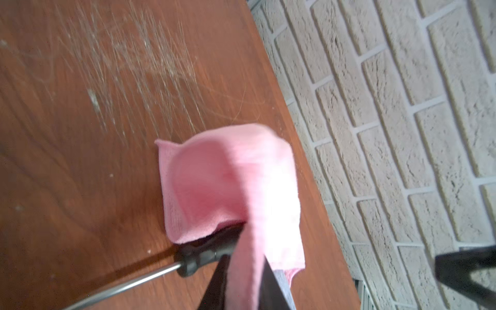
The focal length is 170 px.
<question>In this wrist-cam shot, is the screwdriver at (188, 257) on the left or the right side of the fingers?</question>
<answer>It's left for the screwdriver at (188, 257).</answer>
